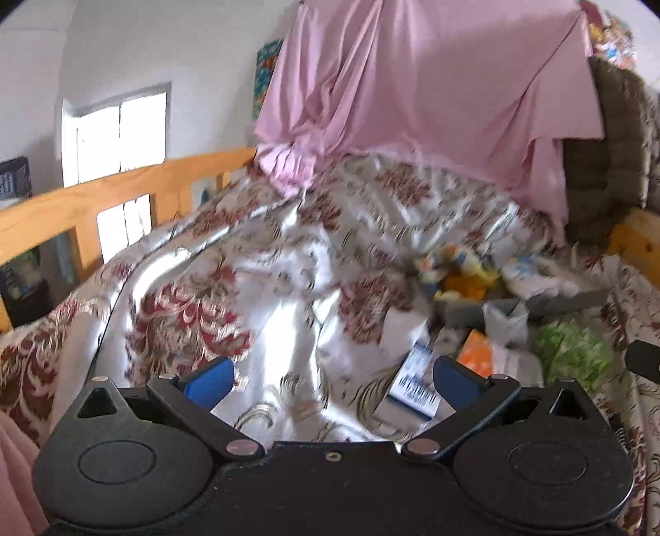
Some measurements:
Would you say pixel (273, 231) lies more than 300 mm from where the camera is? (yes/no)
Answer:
Yes
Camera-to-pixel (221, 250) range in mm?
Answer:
That's 399 mm.
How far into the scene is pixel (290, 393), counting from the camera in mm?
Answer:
I'd say 280 mm.
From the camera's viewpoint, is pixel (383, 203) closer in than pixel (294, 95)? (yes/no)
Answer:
Yes
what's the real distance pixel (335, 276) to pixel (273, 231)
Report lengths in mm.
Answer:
~135 mm
